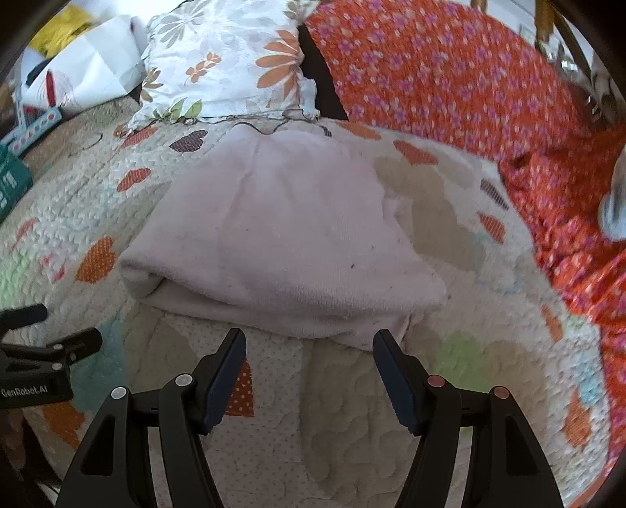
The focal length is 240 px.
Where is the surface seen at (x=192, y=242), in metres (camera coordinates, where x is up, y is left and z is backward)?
(0.016, 0.071, -0.133)

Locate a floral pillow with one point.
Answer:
(227,67)

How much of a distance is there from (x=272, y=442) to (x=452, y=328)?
0.552 ft

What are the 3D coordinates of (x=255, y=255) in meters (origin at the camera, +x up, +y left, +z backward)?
(0.007, 0.031, -0.134)

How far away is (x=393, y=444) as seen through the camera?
11.8 cm

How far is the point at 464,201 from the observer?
30.2 centimetres

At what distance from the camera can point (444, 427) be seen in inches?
1.85

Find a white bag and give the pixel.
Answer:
(86, 74)

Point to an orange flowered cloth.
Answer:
(450, 78)

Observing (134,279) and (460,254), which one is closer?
(134,279)

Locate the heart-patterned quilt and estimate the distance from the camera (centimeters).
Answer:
[274, 422], 12.4 centimeters

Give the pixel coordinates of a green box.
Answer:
[10,184]

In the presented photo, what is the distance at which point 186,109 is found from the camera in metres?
0.363

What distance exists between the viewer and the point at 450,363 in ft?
0.523

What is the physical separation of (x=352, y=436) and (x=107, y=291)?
231mm

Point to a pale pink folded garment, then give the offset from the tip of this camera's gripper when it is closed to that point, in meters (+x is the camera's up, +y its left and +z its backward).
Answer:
(282, 242), offset (0.052, 0.018, -0.014)

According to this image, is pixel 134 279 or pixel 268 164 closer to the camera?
pixel 134 279

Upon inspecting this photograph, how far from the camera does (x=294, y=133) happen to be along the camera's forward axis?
29.3 cm

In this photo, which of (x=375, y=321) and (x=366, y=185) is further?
(x=366, y=185)

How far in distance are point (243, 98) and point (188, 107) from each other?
12.0cm

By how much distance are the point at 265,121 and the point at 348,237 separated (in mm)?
355

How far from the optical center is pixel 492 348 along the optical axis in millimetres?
170

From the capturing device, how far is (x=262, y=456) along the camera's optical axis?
0.109 metres
